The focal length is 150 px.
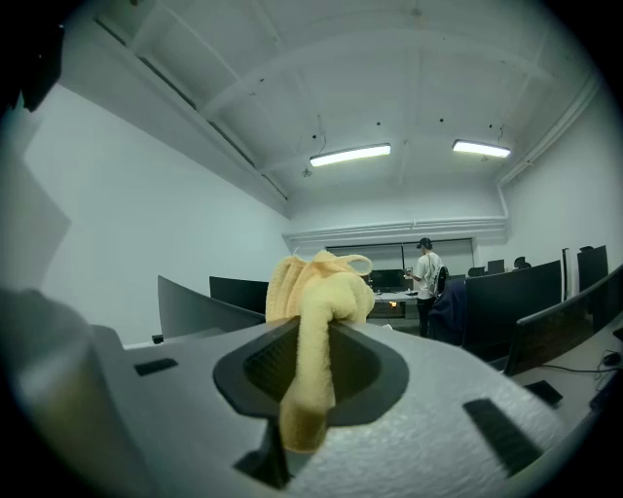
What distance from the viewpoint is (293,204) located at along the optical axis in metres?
3.887

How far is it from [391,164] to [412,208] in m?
1.029

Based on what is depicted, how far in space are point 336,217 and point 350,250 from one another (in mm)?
864

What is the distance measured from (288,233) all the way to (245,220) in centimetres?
119.0

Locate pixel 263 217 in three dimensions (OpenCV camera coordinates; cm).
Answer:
(-96.4, -53.7, 278.5)

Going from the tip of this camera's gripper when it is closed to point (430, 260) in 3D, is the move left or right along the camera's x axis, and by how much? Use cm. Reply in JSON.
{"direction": "right", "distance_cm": 198.6}

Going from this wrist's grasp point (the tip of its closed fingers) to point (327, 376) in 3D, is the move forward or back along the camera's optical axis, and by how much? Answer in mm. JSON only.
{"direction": "back", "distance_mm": 23}

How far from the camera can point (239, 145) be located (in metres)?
2.292

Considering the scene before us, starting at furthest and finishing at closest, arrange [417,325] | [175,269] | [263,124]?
[417,325]
[263,124]
[175,269]

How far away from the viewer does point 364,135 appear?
6.953 feet

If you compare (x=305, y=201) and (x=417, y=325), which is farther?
(x=305, y=201)

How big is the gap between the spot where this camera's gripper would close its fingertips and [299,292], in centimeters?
1.7

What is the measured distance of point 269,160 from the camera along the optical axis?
9.057ft

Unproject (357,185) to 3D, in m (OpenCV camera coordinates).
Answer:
(1.083, -1.417, 3.284)

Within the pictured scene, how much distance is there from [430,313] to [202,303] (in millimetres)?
1106

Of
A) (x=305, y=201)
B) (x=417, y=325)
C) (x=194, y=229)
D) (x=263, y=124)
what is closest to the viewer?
(x=194, y=229)

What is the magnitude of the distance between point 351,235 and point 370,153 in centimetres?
184.7

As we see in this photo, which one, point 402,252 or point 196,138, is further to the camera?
point 402,252

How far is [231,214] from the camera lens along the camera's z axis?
6.659 ft

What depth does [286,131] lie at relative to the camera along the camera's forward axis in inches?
84.93

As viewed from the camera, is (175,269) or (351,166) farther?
(351,166)

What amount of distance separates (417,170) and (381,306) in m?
3.089

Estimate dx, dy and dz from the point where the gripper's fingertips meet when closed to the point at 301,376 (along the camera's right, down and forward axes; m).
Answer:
(-0.001, 0.045, -0.019)

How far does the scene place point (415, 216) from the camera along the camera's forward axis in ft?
8.992

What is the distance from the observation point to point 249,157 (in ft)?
8.427

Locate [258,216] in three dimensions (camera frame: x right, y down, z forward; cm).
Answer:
(-101.6, -53.4, 265.6)

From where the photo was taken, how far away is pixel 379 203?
3.061m
